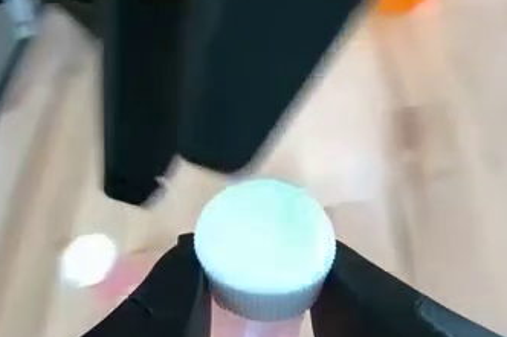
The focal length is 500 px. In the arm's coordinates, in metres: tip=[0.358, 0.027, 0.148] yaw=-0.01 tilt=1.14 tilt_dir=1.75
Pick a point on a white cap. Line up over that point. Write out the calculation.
White cap: at (263, 249)
Where the gripper would land: (270, 259)
Gap right in the picture ≈ 0.004 m
Gap up in the picture ≈ -0.010 m, after correcting for the viewing angle (in raw pixels, the point is above the landing spot)
Picture right, in the arm's axes = (cos(yaw), sin(yaw)) = (cos(-0.01), sin(-0.01)) = (1.000, -0.010)
Picture up, in the arm's axes = (-sin(yaw), cos(yaw)) = (0.010, 1.000)
Move = gap right × picture right + gap up × picture up = 0.004 × (1.000, -0.010) + (-0.010) × (0.010, 1.000) = (0.004, -0.010) m
New position = tip + move = (0.358, 0.027) + (0.004, -0.010) = (0.362, 0.017) m
Distance to move = √(0.004² + (-0.010)²) = 0.011 m
Lined up before the move (within 0.02 m)? 0.011 < 0.02, so yes
